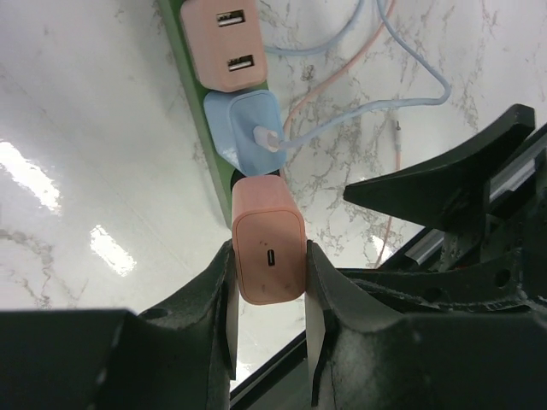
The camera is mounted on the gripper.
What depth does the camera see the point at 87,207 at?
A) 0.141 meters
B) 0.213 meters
B) 0.213 meters

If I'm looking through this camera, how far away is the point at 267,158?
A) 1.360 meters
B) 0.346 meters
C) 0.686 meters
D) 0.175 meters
D) 0.175 meters

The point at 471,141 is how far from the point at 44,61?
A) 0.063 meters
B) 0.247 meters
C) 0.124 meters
B) 0.247 meters

